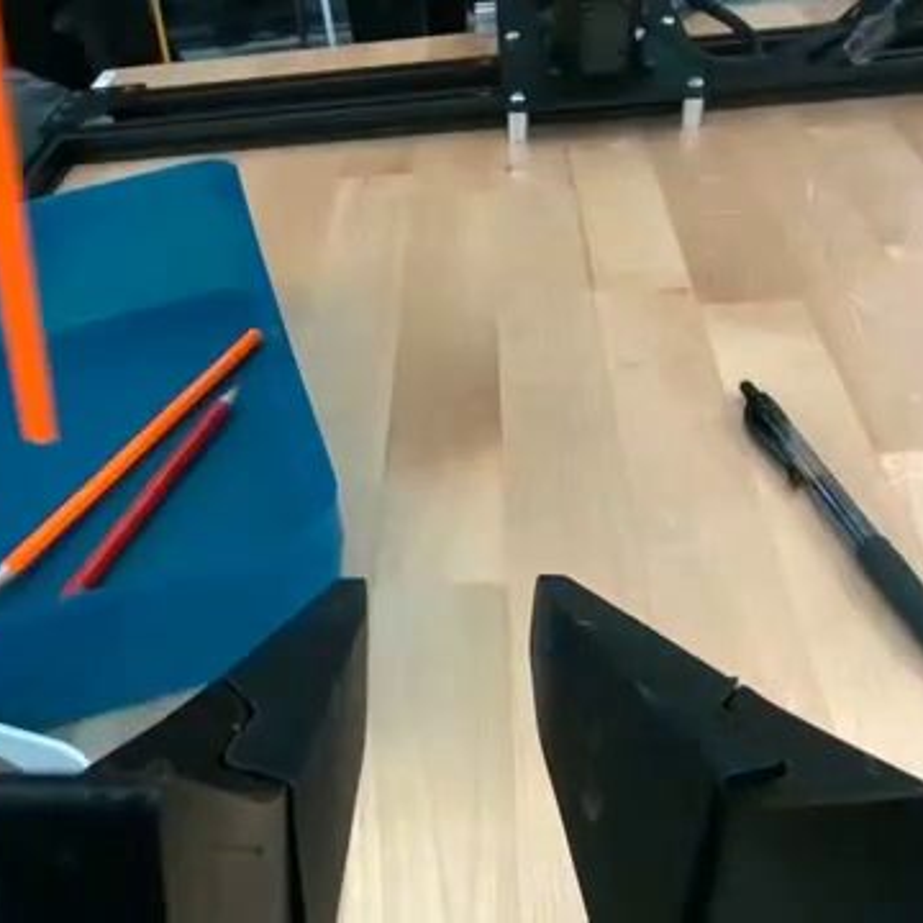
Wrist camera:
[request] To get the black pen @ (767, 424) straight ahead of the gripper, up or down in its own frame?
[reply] Down
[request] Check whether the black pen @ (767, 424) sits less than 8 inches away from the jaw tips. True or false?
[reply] False
